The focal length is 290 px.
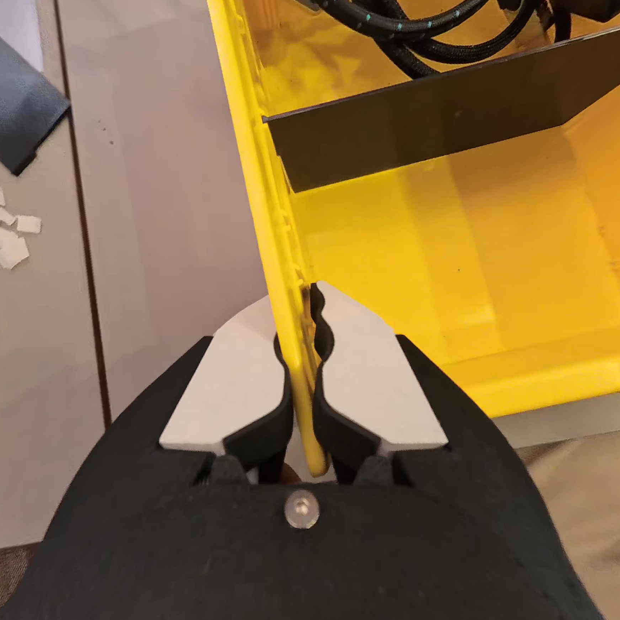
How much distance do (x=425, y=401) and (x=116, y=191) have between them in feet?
0.794

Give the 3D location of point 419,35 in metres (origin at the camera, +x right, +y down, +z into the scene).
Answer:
(0.048, -0.121, 0.127)

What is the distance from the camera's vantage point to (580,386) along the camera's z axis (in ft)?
0.431

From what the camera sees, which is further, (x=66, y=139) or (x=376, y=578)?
(x=66, y=139)

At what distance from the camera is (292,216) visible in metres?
0.177

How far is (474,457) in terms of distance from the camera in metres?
0.061

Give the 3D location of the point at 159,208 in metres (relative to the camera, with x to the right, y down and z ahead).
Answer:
(-0.109, -0.073, 0.203)

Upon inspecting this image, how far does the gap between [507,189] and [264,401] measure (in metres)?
0.205

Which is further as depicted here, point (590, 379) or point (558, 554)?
point (590, 379)

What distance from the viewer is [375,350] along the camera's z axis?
8.8 centimetres

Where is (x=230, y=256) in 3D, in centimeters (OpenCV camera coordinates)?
(-5.6, -3.7, 19.7)

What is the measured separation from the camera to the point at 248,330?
9.6 centimetres

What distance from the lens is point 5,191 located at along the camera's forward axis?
0.724ft

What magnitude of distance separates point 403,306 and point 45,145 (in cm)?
30.2

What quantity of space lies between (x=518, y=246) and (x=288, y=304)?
16.8 centimetres

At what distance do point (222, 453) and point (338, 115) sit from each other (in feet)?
0.458

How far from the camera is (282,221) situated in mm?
112

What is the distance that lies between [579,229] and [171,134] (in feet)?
0.923

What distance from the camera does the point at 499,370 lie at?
0.486ft

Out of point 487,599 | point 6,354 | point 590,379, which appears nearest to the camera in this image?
point 487,599

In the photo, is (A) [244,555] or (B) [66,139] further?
(B) [66,139]

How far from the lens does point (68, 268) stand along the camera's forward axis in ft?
0.698

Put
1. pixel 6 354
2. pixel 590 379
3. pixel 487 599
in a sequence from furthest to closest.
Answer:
pixel 6 354 > pixel 590 379 > pixel 487 599
